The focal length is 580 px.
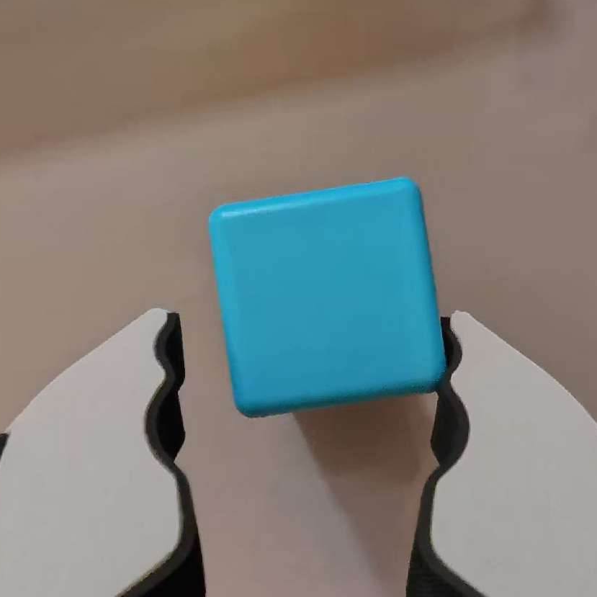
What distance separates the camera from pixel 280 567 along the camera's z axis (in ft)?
0.737

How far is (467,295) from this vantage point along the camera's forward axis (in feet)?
0.769

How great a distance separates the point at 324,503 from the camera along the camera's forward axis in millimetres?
227

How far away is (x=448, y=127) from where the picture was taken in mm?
243

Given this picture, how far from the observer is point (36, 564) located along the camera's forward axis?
0.225 feet

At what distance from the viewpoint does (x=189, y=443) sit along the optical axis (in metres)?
0.233

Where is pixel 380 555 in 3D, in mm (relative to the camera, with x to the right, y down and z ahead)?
(34, 105, 223)

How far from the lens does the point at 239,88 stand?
9.83 inches

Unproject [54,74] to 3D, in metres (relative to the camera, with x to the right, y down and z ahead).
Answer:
(-0.099, -0.089, 0.254)

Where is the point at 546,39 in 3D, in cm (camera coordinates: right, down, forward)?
(10.0, -10.2, 24.5)

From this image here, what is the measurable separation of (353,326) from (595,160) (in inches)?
7.00

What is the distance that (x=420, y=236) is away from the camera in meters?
0.112

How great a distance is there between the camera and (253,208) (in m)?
0.115
